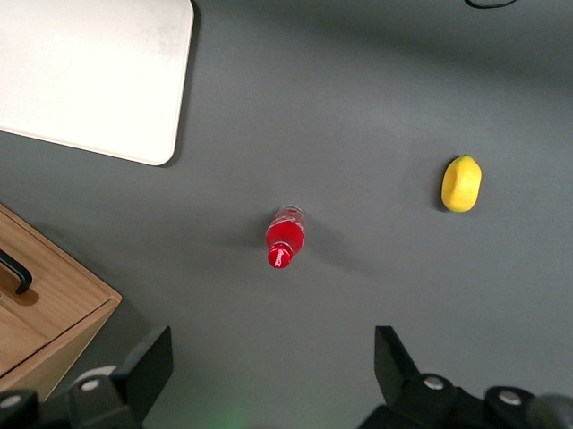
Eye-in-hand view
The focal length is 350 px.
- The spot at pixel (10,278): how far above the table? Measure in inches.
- 5.3 inches.
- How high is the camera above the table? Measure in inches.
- 22.2 inches.
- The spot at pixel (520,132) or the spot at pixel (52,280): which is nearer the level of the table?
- The spot at pixel (520,132).
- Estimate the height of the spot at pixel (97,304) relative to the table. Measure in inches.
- 2.3 inches.
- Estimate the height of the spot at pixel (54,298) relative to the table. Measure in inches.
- 4.1 inches.
